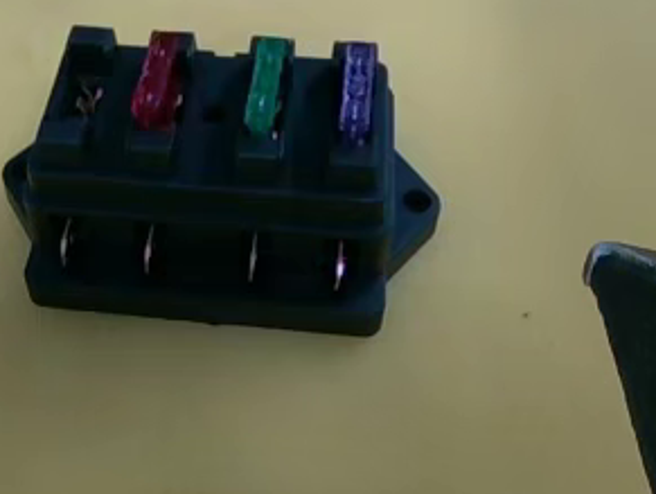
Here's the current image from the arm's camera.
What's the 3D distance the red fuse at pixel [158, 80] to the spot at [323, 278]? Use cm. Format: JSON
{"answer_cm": 4.3}
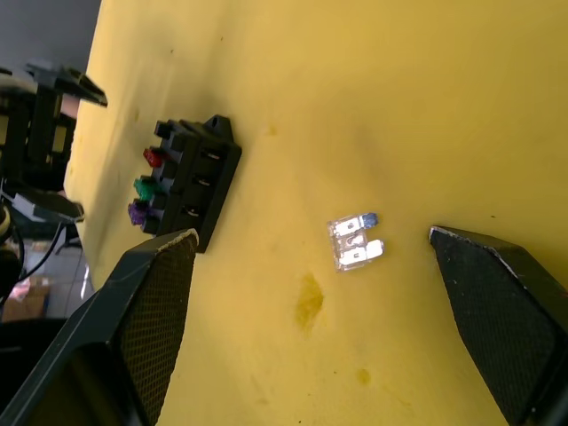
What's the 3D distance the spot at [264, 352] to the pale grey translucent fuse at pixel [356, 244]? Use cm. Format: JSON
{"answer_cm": 6.9}
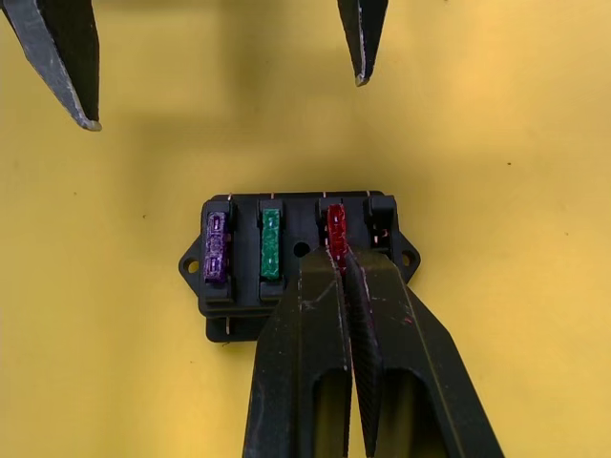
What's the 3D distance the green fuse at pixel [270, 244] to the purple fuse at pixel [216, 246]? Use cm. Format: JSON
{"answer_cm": 1.7}
